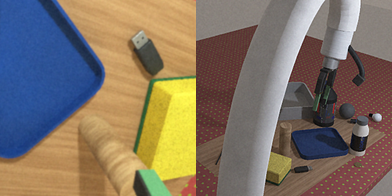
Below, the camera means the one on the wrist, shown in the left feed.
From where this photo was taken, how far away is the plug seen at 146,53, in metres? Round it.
Its depth is about 0.24 metres.
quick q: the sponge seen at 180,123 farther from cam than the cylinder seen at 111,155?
yep
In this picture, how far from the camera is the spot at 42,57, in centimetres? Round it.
Close to 21 centimetres.
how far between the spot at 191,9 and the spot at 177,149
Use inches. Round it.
Estimated: 5 inches.
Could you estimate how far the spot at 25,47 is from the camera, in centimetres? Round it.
Approximately 20 centimetres.
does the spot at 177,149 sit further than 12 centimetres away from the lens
yep
